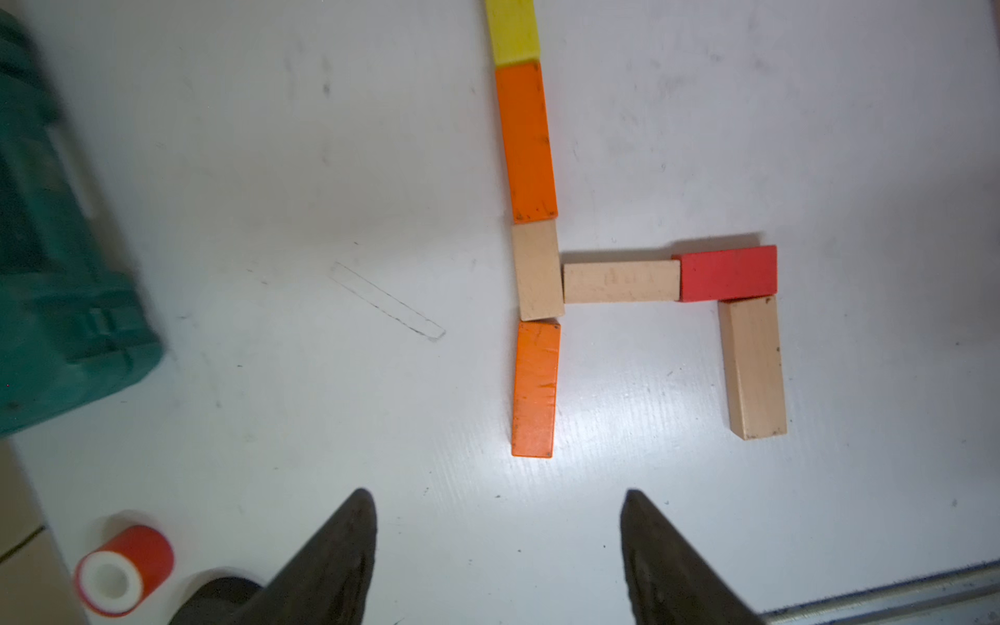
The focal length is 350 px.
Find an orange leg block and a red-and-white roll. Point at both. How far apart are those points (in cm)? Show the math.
Orange leg block: pixel (535, 389), depth ≈ 23.5 cm
Red-and-white roll: pixel (124, 568), depth ≈ 24.6 cm
Difference across the image ≈ 31.5 cm
Depth difference = 24.6 - 23.5 = 1.1 cm
Distance = sqrt(difference across the image^2 + depth difference^2) = sqrt(31.5^2 + 1.1^2) = 31.5 cm
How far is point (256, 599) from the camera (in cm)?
6.2
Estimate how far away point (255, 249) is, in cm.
24.3
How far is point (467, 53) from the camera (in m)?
0.225
